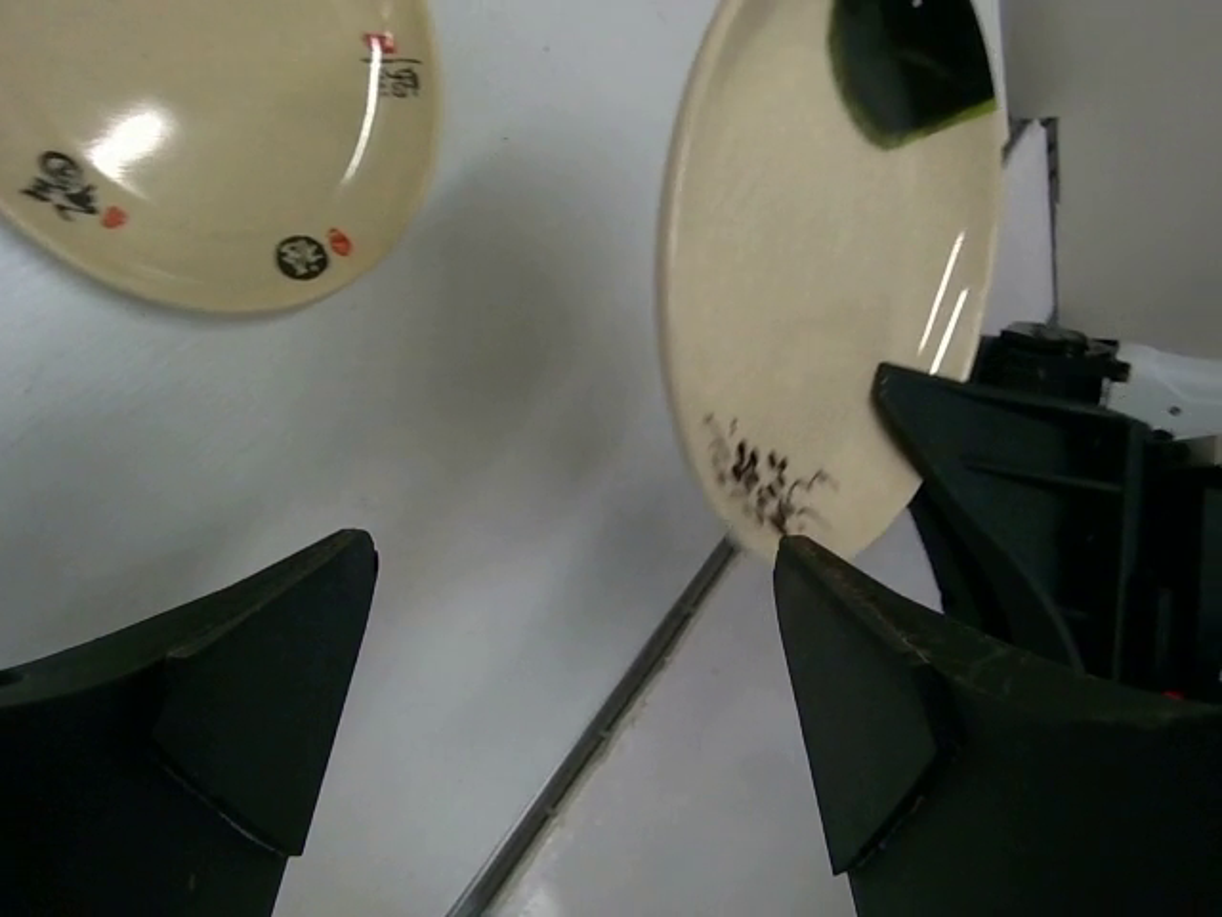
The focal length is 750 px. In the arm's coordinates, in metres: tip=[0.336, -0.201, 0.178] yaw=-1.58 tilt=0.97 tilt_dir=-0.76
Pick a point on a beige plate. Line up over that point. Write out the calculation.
Beige plate: at (218, 153)
Going straight down, the gripper lands at: (258, 433)
Offset right in the picture ≈ -0.005 m
Offset up in the picture ≈ 0.092 m
Picture right, in the arm's axes = (cos(yaw), sin(yaw)) = (cos(-1.58), sin(-1.58)) = (-0.009, -1.000)
Picture up, in the arm's axes = (-sin(yaw), cos(yaw)) = (1.000, -0.009)
Move = offset right × picture right + offset up × picture up = -0.005 × (-0.009, -1.000) + 0.092 × (1.000, -0.009) = (0.092, 0.004) m
Target = tip + move = (0.336, -0.201) + (0.092, 0.004) = (0.428, -0.197) m
Length of the move = √(0.092² + 0.004²) = 0.092 m
Lined up before moving (within 0.02 m)? 0.092 ≥ 0.02, so no
